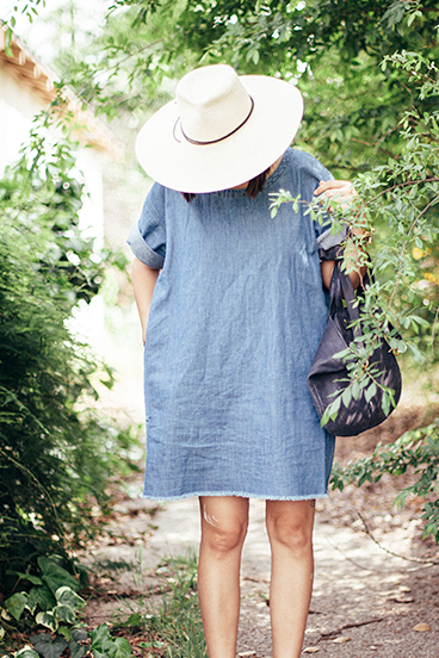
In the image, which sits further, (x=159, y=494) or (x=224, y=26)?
(x=224, y=26)

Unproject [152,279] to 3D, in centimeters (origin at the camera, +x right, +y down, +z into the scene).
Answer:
(-21, -15, 264)

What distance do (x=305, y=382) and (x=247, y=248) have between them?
413 mm

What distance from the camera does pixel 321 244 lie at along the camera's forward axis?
7.97ft

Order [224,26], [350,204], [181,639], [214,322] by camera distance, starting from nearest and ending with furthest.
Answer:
1. [350,204]
2. [214,322]
3. [181,639]
4. [224,26]

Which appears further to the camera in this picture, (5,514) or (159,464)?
(5,514)

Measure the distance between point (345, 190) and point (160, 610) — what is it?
1.81 m

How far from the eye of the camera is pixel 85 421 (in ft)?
13.5

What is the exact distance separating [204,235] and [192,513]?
310cm

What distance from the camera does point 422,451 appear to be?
2.75 meters

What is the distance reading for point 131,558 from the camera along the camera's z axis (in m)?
4.13

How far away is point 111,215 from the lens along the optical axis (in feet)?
76.4

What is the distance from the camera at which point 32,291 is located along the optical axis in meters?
3.33

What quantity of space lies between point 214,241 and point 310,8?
3.87 ft

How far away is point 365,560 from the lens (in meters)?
4.15

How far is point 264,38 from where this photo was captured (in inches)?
128

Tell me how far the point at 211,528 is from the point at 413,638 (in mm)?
1128

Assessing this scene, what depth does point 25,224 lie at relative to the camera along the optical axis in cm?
351

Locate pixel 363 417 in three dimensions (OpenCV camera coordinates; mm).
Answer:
(396, 245, 2331)

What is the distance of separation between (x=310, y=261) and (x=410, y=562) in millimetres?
2220

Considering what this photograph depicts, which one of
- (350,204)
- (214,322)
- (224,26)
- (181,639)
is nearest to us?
(350,204)

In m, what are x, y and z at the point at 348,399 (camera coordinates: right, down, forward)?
(0.31, 0.17, 2.02)

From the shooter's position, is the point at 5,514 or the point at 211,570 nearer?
the point at 211,570
